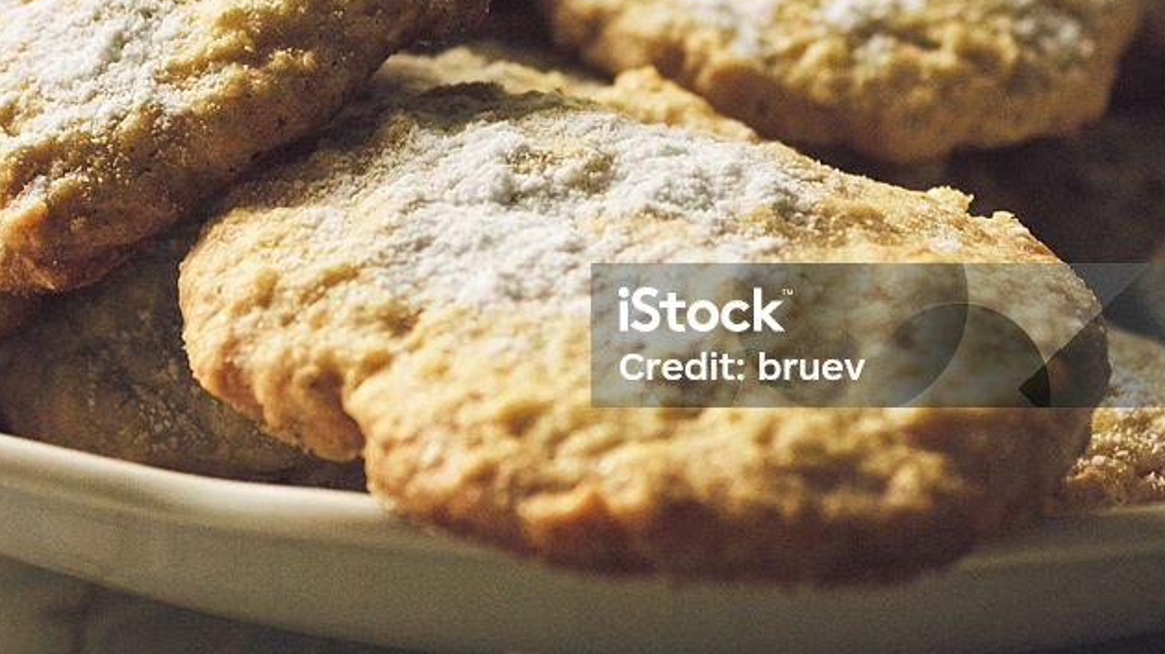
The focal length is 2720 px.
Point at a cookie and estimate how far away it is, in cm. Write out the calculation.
Position in the image: (493, 341)
Edge pixels: (197, 243), (1062, 464)
Span in the image = √((1062 - 197)² + (464 - 243)²) = 893 px
Actual span ≈ 8.0 cm
Distance = focal length · actual span / span in the image = 2720 · 8.0 / 893 = 24.4 cm
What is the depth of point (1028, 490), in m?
0.23
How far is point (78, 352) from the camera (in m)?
0.28
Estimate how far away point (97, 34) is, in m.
0.27
